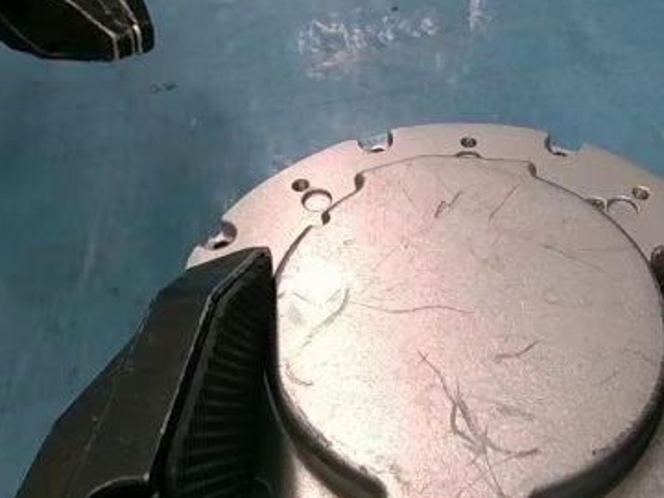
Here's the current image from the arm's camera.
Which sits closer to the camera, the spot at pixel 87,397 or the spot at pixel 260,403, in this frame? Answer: The spot at pixel 87,397.
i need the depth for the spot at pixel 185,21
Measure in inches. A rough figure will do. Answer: It's about 10 in away.
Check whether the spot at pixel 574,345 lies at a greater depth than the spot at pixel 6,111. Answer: No
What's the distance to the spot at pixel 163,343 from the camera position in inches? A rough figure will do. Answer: Its depth is about 3 in.
